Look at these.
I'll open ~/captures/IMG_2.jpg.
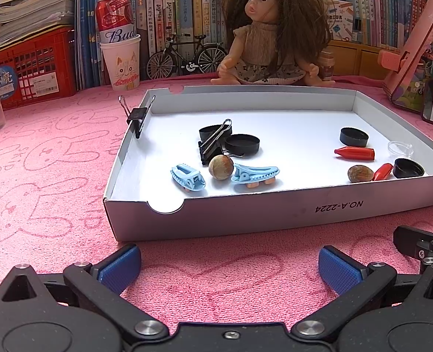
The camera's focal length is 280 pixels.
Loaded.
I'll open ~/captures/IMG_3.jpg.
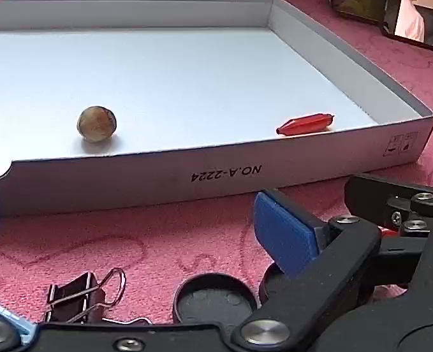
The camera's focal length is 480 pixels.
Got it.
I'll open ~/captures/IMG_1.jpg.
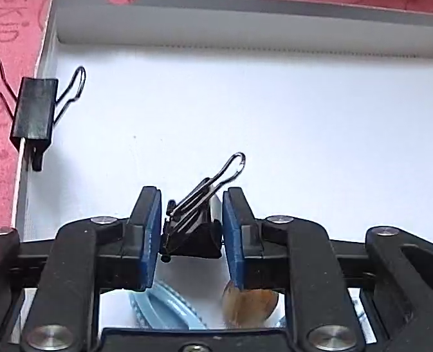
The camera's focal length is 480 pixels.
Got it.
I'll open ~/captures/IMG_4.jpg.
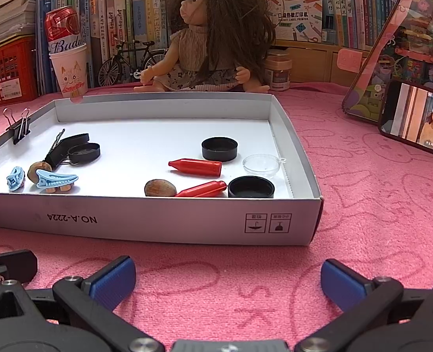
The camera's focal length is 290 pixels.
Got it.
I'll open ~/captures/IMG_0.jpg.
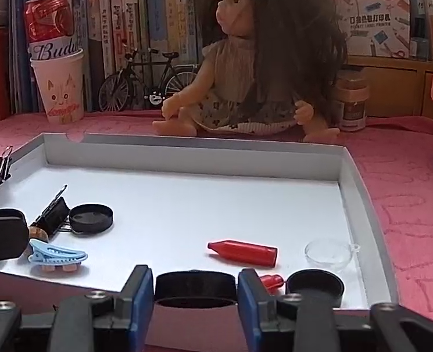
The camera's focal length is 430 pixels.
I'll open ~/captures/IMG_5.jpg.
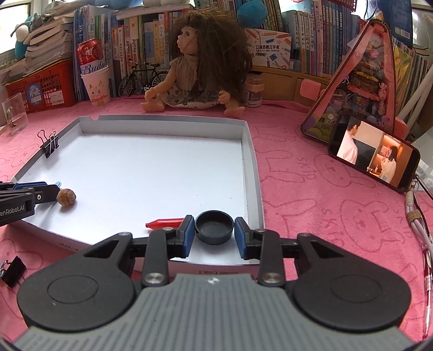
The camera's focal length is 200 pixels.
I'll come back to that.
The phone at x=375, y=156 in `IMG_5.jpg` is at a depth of 244 mm.
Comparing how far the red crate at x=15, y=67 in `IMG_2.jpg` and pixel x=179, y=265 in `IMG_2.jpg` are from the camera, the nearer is pixel x=179, y=265 in `IMG_2.jpg`.
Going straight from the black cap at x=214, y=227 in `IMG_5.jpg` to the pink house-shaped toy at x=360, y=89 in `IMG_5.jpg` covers 314 mm.
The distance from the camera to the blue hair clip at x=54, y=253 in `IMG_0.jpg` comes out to 257 mm.
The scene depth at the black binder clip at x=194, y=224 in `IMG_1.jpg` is 167 mm.
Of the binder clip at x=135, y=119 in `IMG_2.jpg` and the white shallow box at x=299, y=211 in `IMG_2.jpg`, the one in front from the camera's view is the white shallow box.
